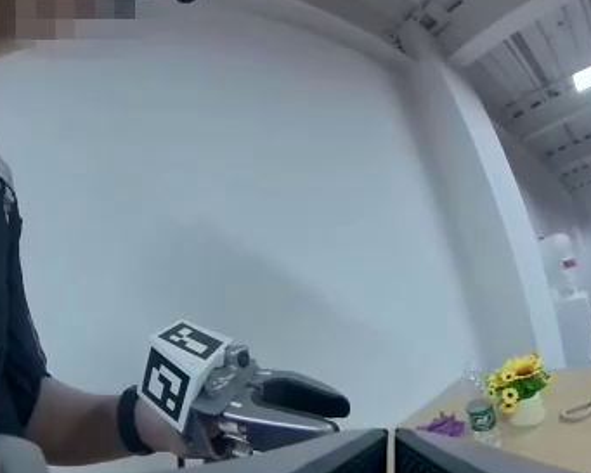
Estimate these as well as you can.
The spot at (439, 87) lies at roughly 134.9 cm from the camera.
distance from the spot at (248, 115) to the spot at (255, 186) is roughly 28.6 cm
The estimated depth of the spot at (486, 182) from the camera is 109.3 cm.
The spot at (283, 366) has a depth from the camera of 66.1 cm.
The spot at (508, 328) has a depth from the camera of 90.9 cm.
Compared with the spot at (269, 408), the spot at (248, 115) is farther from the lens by 74.3 cm.
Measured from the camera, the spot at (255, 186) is 85.4 cm away.
